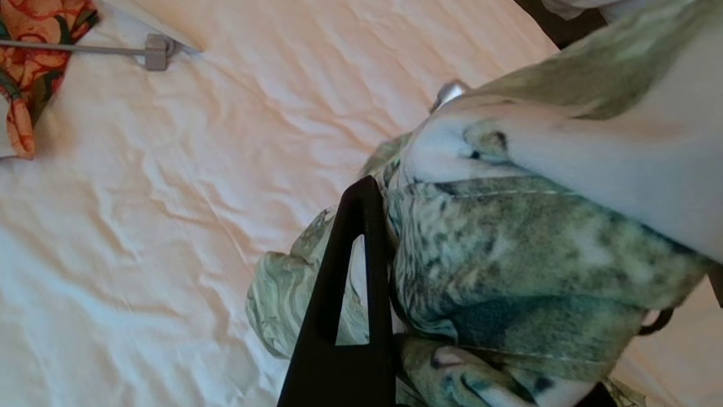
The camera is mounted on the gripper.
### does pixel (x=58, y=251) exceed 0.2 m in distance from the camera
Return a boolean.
true

